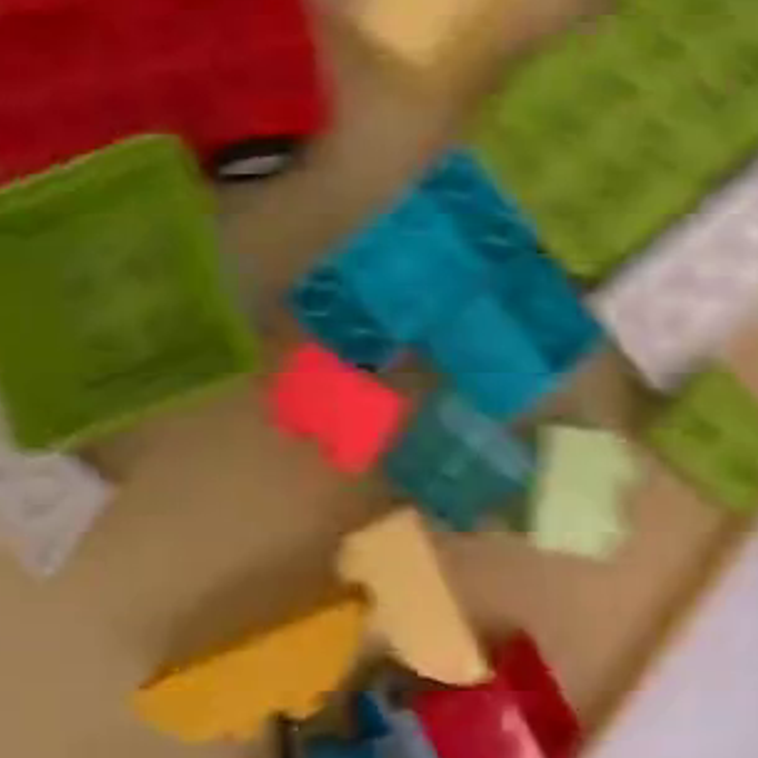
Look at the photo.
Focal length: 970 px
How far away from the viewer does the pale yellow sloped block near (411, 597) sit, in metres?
0.247 metres.
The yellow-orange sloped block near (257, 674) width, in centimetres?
2.2 centimetres.
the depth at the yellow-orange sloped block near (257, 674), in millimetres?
249 millimetres.
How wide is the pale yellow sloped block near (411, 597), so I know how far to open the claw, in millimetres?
24 millimetres.
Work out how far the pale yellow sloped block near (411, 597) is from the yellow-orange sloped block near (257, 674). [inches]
1.7 inches.
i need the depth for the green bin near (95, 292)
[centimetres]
24.2 centimetres.
